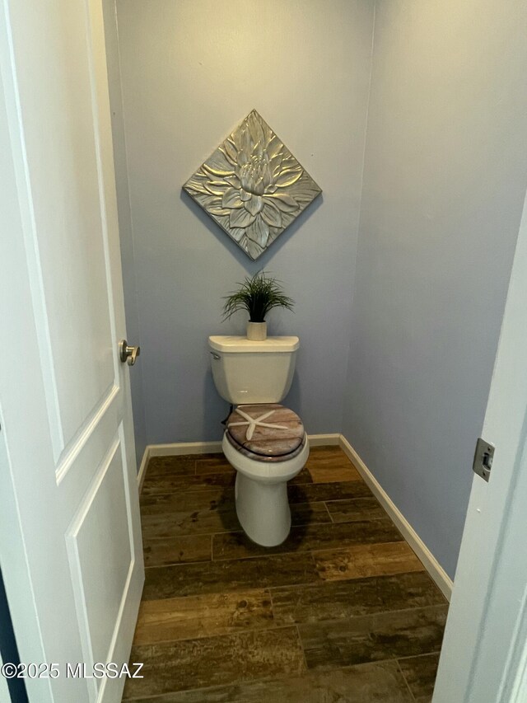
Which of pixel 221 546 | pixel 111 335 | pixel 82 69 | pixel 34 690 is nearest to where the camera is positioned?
pixel 34 690

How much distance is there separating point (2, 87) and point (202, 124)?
149 cm

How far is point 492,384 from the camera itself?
0.54 meters

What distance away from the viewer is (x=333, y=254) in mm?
2037

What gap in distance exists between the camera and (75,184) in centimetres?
74

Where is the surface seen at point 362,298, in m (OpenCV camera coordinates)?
(0.53, -0.28, 2.00)

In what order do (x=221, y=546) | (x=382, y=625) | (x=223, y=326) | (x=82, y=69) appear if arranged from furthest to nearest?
1. (x=223, y=326)
2. (x=221, y=546)
3. (x=382, y=625)
4. (x=82, y=69)

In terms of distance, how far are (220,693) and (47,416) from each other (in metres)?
1.00

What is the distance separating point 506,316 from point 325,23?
6.26 ft

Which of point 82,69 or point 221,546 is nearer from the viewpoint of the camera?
point 82,69

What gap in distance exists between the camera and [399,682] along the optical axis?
1.10 m

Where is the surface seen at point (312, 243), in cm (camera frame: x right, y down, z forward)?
(26, -58, 200)

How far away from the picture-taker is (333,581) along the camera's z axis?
4.67 feet

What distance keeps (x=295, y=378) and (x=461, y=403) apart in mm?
1046

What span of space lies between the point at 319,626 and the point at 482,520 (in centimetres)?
97

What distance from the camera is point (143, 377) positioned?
2.04 m

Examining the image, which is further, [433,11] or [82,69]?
[433,11]

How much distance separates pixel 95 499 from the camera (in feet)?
2.74

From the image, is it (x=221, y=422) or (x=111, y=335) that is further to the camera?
(x=221, y=422)

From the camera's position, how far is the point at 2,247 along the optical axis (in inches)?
18.5

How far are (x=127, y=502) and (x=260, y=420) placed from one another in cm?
67

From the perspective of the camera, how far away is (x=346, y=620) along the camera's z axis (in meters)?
1.28

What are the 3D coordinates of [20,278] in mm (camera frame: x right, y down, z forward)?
(-335, -100, 516)
